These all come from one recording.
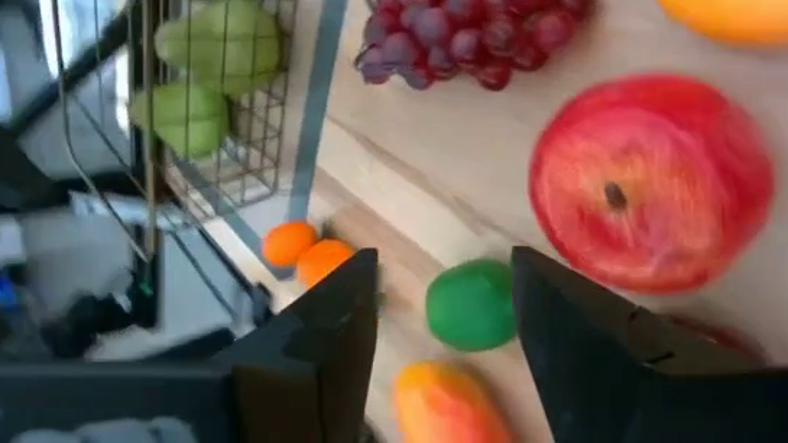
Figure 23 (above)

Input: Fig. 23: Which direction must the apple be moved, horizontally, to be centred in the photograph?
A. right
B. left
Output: B.
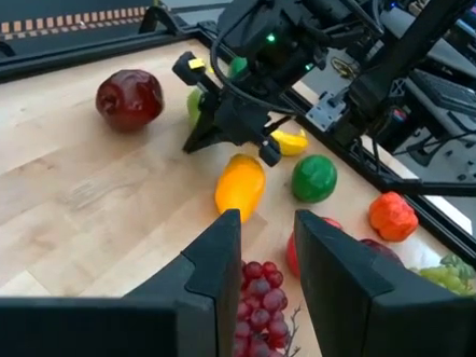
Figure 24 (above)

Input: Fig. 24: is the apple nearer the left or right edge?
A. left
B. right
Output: A.
